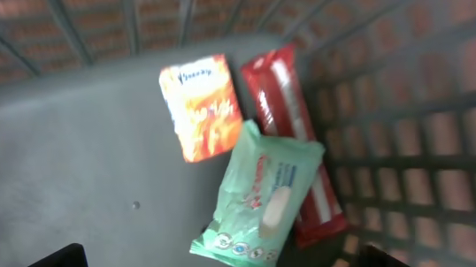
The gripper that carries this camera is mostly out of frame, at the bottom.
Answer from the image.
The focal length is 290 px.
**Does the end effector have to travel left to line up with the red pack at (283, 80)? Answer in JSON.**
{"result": false}

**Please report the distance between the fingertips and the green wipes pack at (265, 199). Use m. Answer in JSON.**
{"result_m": 0.141}

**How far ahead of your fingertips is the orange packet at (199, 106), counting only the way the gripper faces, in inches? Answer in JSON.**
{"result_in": 5.7}

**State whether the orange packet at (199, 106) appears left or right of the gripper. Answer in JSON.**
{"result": "left"}

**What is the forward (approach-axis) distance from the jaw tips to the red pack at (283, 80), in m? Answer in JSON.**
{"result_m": 0.185}

